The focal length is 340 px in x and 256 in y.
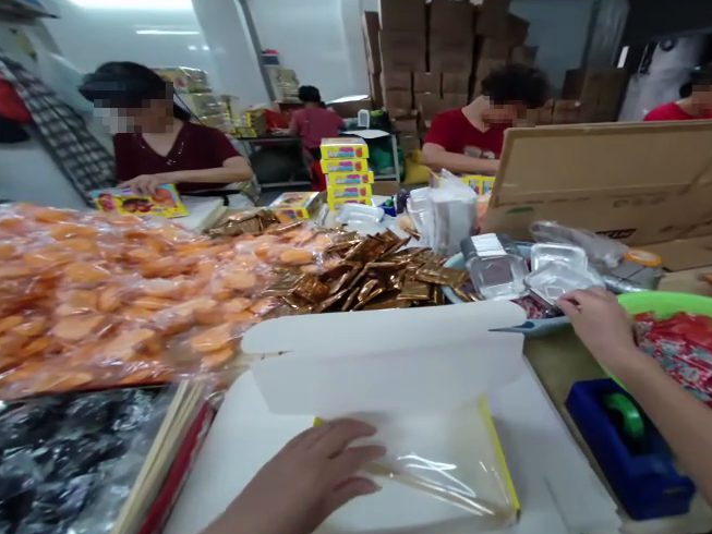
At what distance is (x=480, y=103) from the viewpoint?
1123 mm

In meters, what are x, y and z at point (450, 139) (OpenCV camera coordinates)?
(0.352, -0.634, 1.172)

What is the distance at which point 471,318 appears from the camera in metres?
0.32

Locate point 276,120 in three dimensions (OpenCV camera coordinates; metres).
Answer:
(-0.787, -2.015, 3.623)

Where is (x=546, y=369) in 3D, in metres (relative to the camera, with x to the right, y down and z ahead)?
(0.294, 0.213, 0.492)

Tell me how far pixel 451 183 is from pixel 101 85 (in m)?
1.09

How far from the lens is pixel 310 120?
9.080 ft

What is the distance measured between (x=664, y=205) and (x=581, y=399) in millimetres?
578

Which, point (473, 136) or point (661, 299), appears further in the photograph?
point (473, 136)

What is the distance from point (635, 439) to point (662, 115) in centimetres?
177.5

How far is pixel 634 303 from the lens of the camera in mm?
476

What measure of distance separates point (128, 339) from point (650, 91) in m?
8.49

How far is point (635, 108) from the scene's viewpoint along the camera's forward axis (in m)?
5.95

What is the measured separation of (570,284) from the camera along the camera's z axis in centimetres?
53.8

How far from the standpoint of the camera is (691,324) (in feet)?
1.43

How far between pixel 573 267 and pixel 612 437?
13.44 inches

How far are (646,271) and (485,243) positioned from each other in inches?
12.60

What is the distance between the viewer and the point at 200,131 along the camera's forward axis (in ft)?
4.37

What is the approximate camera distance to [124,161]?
1446 millimetres
